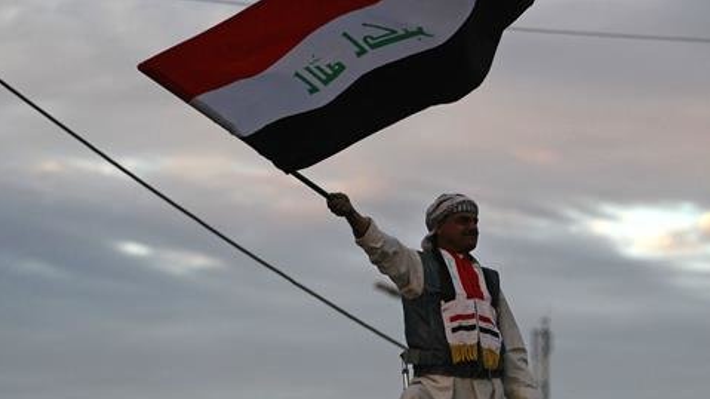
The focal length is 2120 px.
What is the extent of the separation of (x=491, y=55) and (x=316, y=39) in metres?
1.29

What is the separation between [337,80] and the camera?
13.9 meters

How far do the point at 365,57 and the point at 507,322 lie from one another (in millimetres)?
2005

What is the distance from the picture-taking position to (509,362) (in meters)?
13.6

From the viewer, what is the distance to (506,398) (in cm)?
1349

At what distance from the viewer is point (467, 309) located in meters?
13.2

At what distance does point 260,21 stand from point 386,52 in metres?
0.86

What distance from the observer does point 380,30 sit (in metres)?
14.2

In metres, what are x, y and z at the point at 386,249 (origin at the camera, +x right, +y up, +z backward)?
(0.19, -0.31, -12.87)

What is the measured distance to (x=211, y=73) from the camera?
13.7 meters

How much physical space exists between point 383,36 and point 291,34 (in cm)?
64

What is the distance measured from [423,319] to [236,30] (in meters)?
2.39

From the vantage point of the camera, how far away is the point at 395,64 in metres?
14.1

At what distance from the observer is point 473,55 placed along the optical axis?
47.0 ft

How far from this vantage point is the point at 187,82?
13.6 m

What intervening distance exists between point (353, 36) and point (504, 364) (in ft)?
7.95

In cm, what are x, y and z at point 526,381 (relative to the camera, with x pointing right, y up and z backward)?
(110, -117, -1352)

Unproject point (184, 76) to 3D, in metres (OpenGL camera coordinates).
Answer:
(-1.09, 0.79, -13.59)
